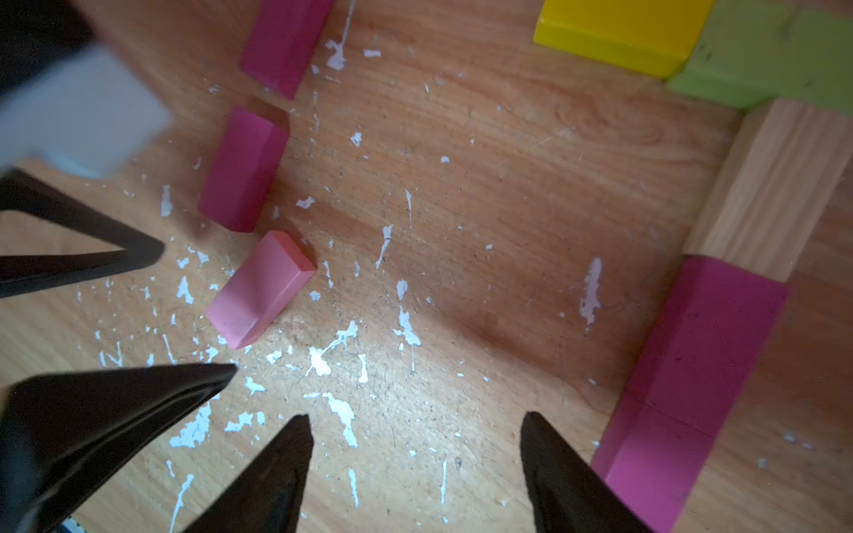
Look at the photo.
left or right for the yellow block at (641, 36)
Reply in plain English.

Relative to the gripper, the yellow block at (641, 36) is on the right.

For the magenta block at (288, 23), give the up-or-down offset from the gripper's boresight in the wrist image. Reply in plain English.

In the tool frame, the magenta block at (288, 23)'s up/down displacement from the approach line is 12.3 centimetres up.

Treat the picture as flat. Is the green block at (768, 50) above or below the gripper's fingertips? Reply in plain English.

In the picture, the green block at (768, 50) is above the gripper's fingertips.

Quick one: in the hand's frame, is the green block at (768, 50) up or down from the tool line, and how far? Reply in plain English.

The gripper's vertical error to the green block at (768, 50), expressed in its own frame, is 10.4 centimetres up.

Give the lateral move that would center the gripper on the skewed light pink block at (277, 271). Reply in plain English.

The TCP must translate sideways to align with the skewed light pink block at (277, 271), by 7.8 centimetres to the left.

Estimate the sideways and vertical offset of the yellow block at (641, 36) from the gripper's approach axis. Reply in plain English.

Aligning the claw with the yellow block at (641, 36) in the gripper's frame takes 9.0 centimetres to the right and 11.0 centimetres up.

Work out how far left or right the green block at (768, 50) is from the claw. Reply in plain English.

I need to move sideways to line up with the green block at (768, 50), and the move is 13.0 centimetres to the right.

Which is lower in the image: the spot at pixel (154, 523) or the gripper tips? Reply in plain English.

In the image, the spot at pixel (154, 523) appears lower than the gripper tips.

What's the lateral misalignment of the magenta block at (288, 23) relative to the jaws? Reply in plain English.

The sideways correction needed to align the end effector with the magenta block at (288, 23) is 7.0 centimetres to the left.

